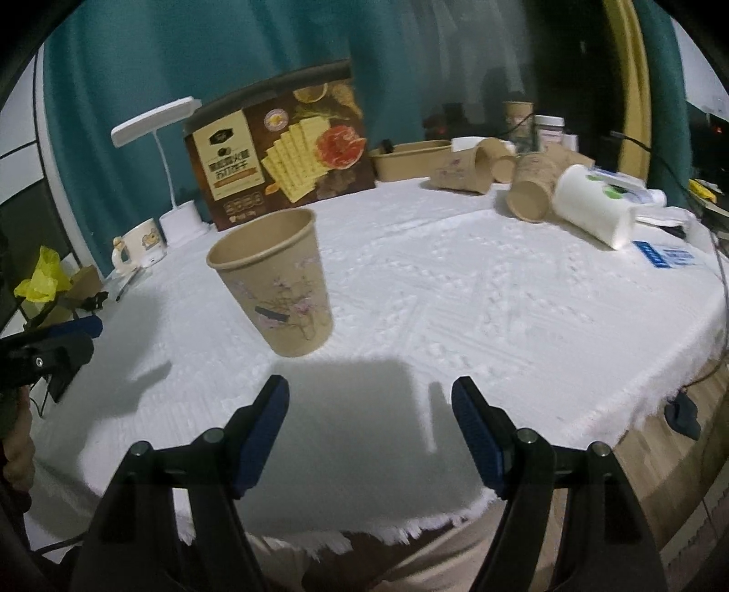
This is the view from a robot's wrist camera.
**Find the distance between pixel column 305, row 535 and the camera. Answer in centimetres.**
9.8 centimetres.

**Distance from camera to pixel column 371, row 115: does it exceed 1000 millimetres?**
No.

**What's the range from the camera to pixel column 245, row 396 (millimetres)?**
169 millimetres.

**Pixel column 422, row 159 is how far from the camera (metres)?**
0.468 metres.

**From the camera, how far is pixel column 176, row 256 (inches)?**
17.6 inches.

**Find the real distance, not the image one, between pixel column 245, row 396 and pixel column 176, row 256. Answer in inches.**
17.1 inches.

